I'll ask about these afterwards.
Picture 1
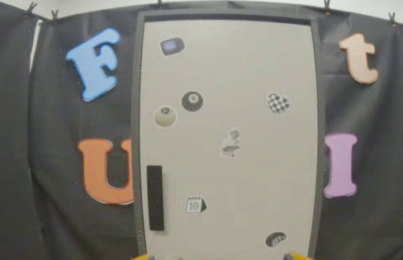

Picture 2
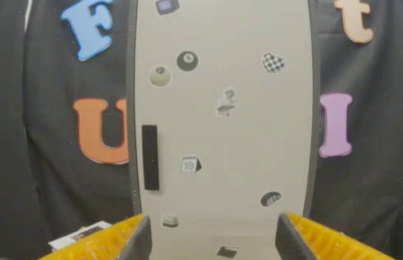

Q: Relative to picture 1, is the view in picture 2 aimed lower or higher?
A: lower
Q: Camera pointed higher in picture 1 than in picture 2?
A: yes
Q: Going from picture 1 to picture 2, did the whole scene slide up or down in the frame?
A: up
